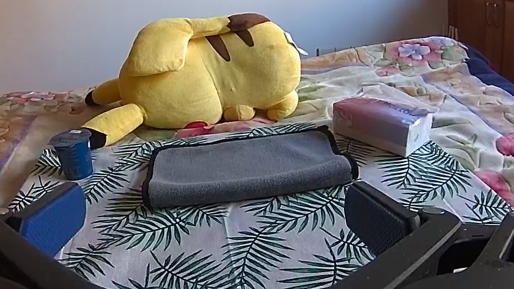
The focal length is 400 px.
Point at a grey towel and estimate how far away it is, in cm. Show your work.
Pixel: (248, 168)
Edge pixels: (145, 180), (347, 157)
Span in pixels = √((347 - 145)² + (180 - 157)²) = 203 px
True span ≈ 28.8 cm
Depth = focal length · true span / span in pixels = 400 · 28.8 / 203 = 56.7 cm
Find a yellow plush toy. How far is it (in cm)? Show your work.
Pixel: (188, 70)
Edge pixels: (181, 18), (196, 121)
Span in pixels = √((196 - 181)² + (121 - 18)²) = 104 px
True span ≈ 21.7 cm
Depth = focal length · true span / span in pixels = 400 · 21.7 / 104 = 83.5 cm
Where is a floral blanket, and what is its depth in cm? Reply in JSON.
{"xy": [495, 158], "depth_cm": 55.7}
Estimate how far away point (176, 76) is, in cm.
79.5
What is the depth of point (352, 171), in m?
0.520
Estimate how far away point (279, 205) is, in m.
0.503
